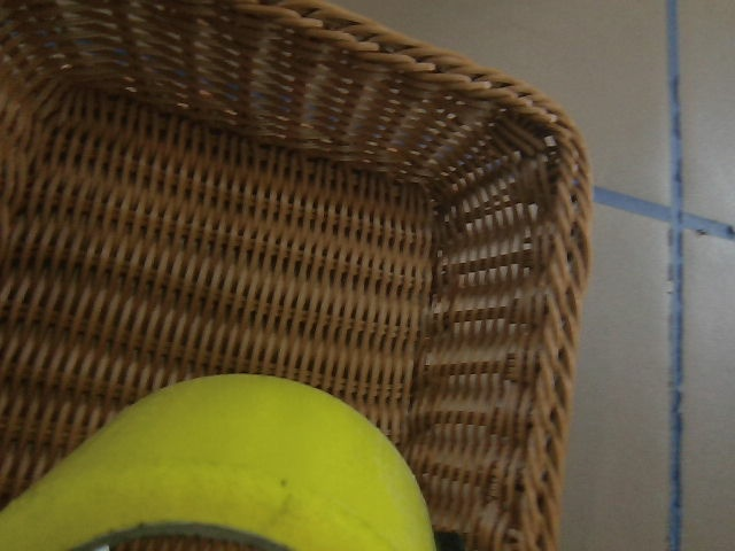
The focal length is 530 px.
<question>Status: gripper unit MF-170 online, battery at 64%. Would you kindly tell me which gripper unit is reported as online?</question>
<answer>Unit MF-170</answer>
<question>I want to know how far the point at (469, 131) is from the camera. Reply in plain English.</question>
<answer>Its depth is about 8.9 in.</answer>
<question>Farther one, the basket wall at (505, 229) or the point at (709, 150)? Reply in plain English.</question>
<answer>The point at (709, 150) is the more distant one.</answer>
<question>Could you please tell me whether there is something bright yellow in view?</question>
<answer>Yes, there is a smooth, curved bright yellow object at the bottom of the photo.</answer>
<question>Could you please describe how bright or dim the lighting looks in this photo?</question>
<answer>The lighting is rather dim, especially inside the basket.</answer>
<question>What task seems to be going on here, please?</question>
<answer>The camera seems to be reaching over a woven basket, perhaps to place something in it or pick something up, though the exact task isn't clear.</answer>
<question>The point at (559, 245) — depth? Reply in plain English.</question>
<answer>Roughly 8.2 in.</answer>
